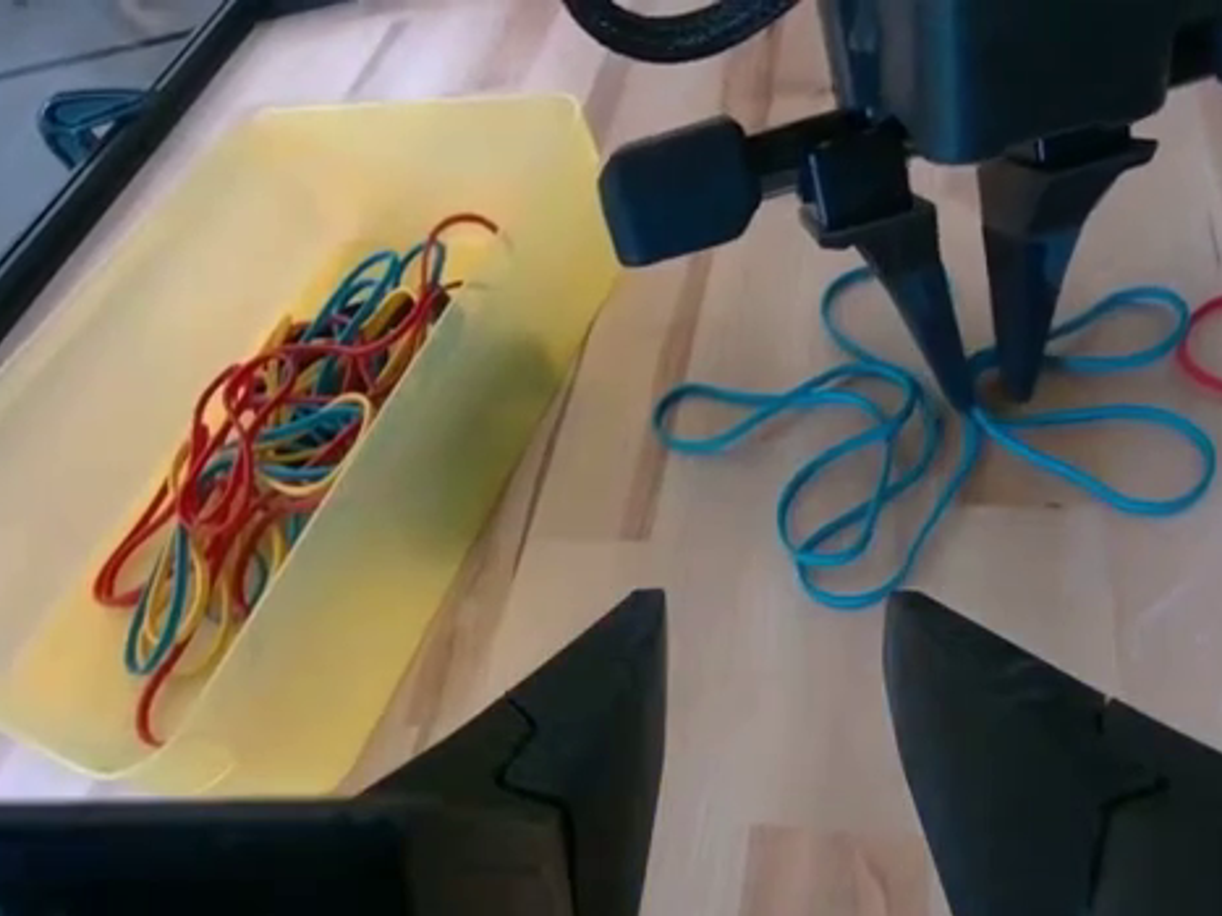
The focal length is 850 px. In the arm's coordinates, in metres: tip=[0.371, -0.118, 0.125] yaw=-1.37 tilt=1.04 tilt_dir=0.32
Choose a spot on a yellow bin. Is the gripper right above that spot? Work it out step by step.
Yellow bin: at (17, 524)
Going straight down, the gripper lands at: (842, 867)
Error right in the picture ~ -0.293 m
Error up in the picture ~ 0.129 m
Picture right, in the arm's axes = (cos(yaw), sin(yaw)) = (cos(-1.37), sin(-1.37)) = (0.199, -0.980)
Picture up, in the arm's axes = (-sin(yaw), cos(yaw)) = (0.980, 0.199)
Move = error right * picture right + error up * picture up = -0.293 * (0.199, -0.980) + 0.129 * (0.980, 0.199) = (0.068, 0.313) m
New position = tip + move = (0.371, -0.118) + (0.068, 0.313) = (0.439, 0.195) m
Length of the move = sqrt(0.068**2 + 0.313**2) = 0.320 m
Lined up (within 0.02 m)? 0.320 >= 0.02, so no
